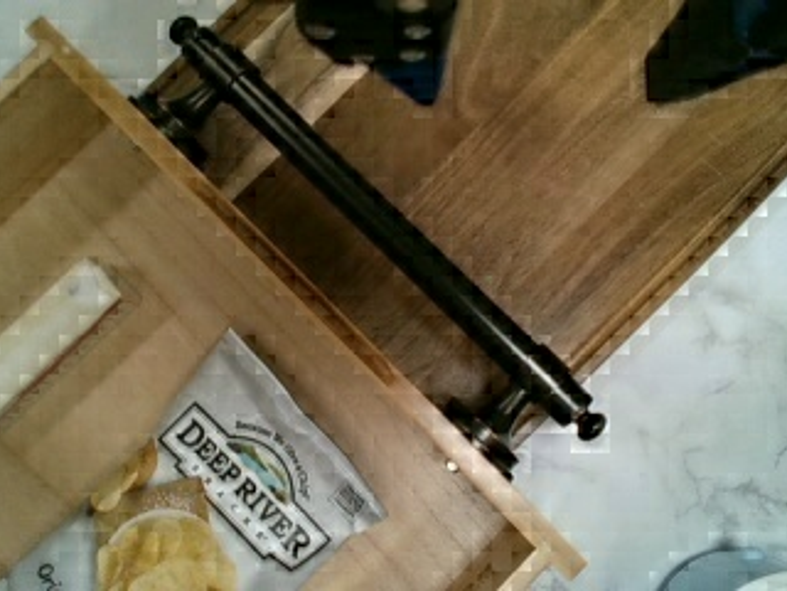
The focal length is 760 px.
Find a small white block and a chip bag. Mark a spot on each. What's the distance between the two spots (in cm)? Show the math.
Small white block: at (23, 353), depth: about 39.6 cm
Chip bag: at (217, 506), depth: about 38.6 cm
Offset across the image: about 12.8 cm
Depth offset = 39.6 - 38.6 = 1.0 cm
Straight-line distance = sqrt(offset across the image^2 + depth offset^2) = sqrt(12.8^2 + 1.0^2) = 12.8 cm
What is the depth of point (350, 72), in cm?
46.6
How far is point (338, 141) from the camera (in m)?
0.460
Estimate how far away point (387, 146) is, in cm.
45.8
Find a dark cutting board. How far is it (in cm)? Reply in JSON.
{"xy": [601, 185], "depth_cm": 44.7}
